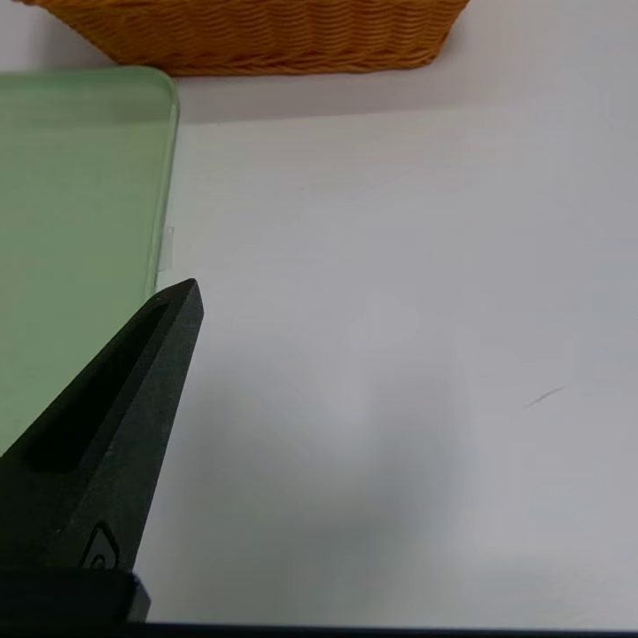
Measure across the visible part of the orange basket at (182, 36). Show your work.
Real size ≈ 22.7 cm
Opposite edges: (84, 37), (446, 37)
Size in pixels = 446 - 84 = 362 px
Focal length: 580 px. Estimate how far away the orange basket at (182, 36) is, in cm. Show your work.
Distance = focal length · real size / size in pixels = 580 · 22.7 / 362 = 36.4 cm
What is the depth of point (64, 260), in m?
0.322
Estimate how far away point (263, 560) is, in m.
0.250
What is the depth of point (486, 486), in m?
0.263
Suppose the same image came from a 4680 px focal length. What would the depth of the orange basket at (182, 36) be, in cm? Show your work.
Distance = focal length · real size / size in pixels = 4680 · 22.7 / 362 = 293.5 cm
